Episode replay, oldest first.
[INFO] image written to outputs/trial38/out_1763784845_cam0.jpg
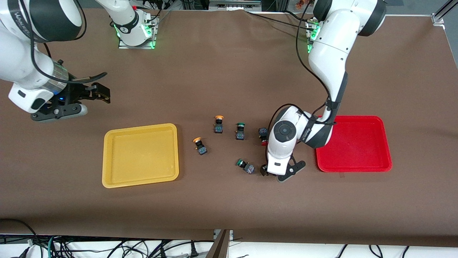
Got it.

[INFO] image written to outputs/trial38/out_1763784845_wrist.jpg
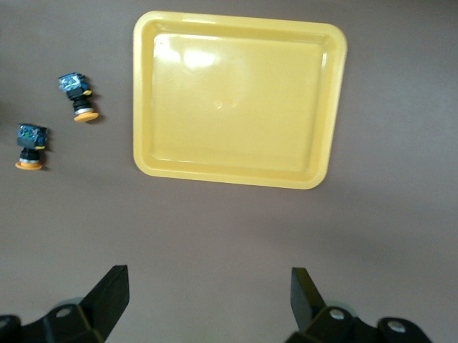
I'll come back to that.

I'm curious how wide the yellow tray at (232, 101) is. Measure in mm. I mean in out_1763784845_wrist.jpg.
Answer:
338 millimeters.
